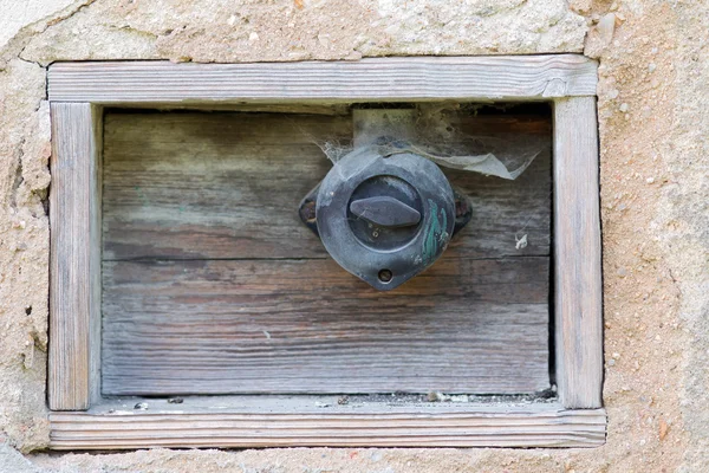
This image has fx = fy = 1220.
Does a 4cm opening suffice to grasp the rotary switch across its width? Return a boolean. false
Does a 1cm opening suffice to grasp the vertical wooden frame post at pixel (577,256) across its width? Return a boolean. false
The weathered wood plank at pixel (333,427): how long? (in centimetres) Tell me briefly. About 27.9cm, I think.
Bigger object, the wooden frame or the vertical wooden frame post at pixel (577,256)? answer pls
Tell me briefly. The wooden frame, in real size.
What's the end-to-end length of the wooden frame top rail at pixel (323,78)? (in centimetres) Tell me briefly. Approximately 27.4cm.
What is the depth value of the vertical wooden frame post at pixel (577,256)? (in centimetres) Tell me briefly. 61.2cm, roughly.
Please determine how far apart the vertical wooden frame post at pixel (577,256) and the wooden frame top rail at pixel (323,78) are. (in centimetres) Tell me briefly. Looks like 15.6cm.
